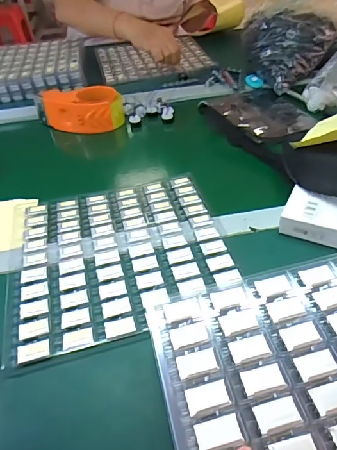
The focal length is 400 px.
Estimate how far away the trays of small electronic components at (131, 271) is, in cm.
50.1
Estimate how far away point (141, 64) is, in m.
1.010
